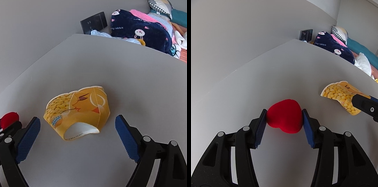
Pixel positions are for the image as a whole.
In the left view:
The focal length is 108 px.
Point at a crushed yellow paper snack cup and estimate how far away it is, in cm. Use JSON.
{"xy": [77, 113], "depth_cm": 11.7}
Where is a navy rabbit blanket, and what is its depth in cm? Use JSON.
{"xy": [135, 27], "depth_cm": 35.0}
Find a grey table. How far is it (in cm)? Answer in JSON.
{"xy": [130, 69], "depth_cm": 19.3}
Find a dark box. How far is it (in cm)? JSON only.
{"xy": [94, 22], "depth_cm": 41.7}
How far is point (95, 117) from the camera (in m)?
0.110
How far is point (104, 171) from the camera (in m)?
0.102
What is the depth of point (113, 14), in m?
0.403
